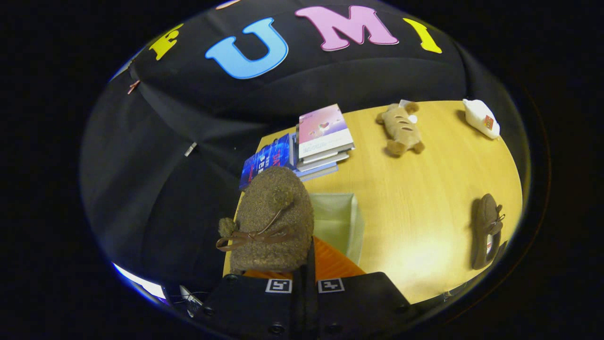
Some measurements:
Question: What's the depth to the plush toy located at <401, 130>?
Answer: Depth: 371 millimeters.

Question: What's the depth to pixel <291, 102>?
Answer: Depth: 651 millimeters.

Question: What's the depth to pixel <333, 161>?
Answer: Depth: 442 millimeters.

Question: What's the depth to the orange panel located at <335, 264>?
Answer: Depth: 89 millimeters.

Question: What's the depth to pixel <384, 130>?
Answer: Depth: 481 millimeters.

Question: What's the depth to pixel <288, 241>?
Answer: Depth: 108 millimeters.

